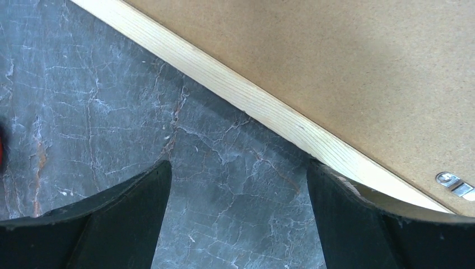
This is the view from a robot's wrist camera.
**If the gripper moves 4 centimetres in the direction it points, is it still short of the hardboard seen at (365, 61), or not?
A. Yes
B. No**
B

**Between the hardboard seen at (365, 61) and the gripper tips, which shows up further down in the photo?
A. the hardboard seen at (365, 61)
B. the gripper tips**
B

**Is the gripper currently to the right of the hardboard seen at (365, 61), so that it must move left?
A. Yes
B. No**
B

